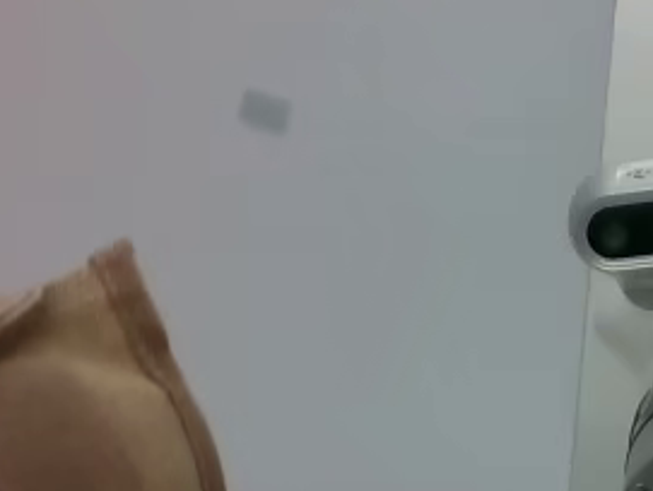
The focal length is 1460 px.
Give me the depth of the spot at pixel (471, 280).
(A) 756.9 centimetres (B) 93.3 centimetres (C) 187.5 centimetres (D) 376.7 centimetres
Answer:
B
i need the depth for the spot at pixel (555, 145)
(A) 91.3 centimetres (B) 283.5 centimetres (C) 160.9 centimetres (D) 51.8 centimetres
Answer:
A
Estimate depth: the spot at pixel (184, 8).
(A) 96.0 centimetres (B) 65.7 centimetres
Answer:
A
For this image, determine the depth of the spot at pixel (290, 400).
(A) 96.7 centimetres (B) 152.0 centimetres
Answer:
A
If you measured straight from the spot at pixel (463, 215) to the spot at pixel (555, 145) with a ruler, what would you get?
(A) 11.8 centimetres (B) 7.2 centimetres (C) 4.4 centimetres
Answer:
B
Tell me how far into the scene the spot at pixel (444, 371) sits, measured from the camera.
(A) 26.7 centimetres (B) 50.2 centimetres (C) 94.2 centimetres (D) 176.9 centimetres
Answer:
C
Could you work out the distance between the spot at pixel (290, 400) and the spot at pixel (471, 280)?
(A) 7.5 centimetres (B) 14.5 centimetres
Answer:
B
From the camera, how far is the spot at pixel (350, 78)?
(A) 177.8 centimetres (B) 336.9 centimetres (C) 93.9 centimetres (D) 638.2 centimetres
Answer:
C
